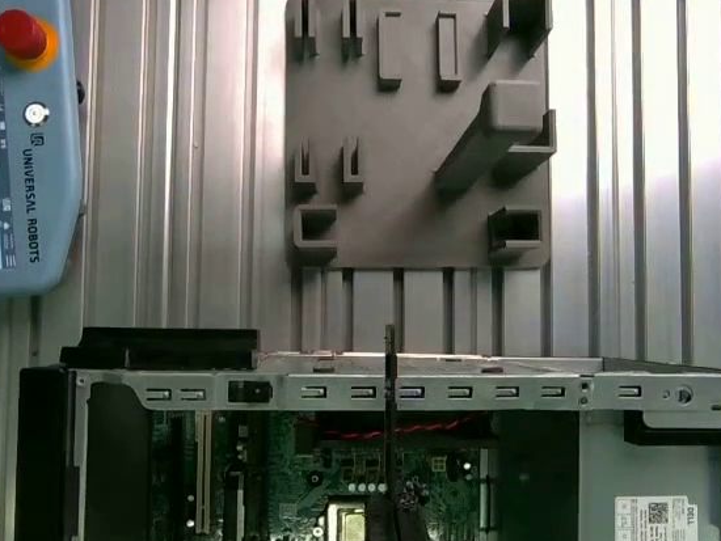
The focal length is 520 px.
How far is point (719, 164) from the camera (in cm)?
42.8
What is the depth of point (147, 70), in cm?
40.4
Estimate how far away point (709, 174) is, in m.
0.43
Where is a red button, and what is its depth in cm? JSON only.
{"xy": [19, 34], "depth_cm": 33.8}
